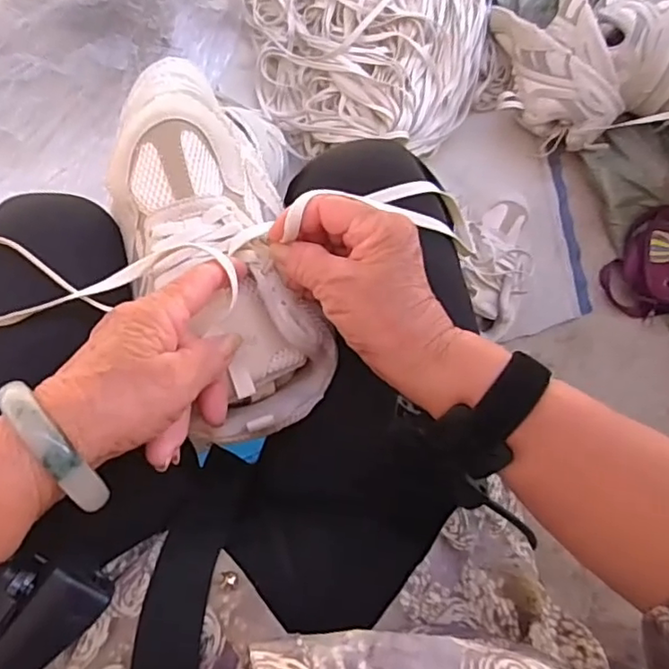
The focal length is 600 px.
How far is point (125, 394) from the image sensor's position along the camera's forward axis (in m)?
0.25

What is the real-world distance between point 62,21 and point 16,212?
0.28 m

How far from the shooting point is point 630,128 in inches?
34.33

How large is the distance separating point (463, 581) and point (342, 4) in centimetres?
71.1

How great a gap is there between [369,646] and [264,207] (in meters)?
0.25

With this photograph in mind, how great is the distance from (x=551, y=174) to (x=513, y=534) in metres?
0.64

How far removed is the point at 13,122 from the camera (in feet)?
1.78

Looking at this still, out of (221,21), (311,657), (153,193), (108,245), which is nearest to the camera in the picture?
(311,657)

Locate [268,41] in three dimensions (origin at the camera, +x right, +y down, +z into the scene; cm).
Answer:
(-9.1, -39.8, 78.3)

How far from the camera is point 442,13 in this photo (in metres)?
0.76

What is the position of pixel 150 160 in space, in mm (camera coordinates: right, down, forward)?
(-111, -105, 344)

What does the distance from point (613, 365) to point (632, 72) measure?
397mm

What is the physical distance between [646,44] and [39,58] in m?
0.71

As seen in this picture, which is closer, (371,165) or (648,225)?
(371,165)

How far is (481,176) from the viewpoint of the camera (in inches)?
33.22

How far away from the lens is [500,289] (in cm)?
72.6

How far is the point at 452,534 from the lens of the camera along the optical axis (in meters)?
0.34

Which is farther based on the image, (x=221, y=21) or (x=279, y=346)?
(x=221, y=21)

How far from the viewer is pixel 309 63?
2.508 ft

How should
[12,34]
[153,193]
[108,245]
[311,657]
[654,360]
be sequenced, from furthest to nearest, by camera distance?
1. [654,360]
2. [12,34]
3. [108,245]
4. [153,193]
5. [311,657]

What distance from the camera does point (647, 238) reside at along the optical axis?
2.829 ft

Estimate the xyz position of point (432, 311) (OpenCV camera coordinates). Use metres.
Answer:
(0.048, -0.012, 0.301)

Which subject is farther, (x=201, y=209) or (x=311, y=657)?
(x=201, y=209)
